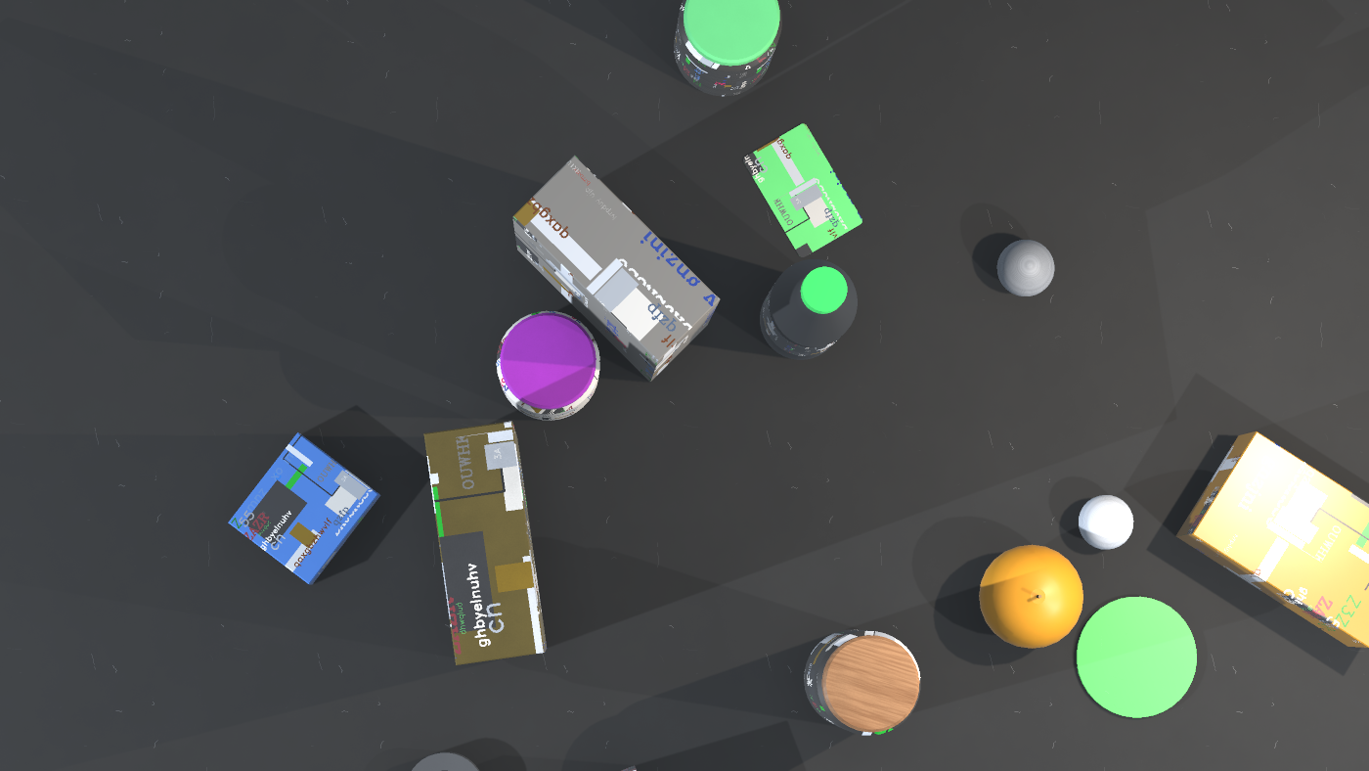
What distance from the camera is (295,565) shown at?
2.353m

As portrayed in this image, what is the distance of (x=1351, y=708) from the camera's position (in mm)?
2401

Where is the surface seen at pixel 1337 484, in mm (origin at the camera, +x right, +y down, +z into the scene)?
(468, 71, 2346)

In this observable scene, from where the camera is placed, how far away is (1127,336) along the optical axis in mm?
2413

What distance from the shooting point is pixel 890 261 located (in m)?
2.411

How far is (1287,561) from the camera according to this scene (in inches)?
92.17

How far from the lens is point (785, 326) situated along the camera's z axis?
2.258 m

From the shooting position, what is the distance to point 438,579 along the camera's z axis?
7.820 ft

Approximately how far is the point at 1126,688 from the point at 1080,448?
7.02 inches

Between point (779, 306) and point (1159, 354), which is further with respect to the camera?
point (1159, 354)

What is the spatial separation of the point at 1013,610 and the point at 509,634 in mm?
387

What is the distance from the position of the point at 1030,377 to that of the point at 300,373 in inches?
21.07

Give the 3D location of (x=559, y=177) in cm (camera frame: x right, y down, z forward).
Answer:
(-8.4, -14.0, 219.7)

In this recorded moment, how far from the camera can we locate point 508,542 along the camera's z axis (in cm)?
217.1

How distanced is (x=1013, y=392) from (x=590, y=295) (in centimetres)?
37.2

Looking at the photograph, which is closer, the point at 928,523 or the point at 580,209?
the point at 580,209

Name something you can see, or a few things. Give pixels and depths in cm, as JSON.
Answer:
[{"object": "jar", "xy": [549, 365], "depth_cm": 229.3}, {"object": "box", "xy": [304, 509], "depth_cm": 235.6}]
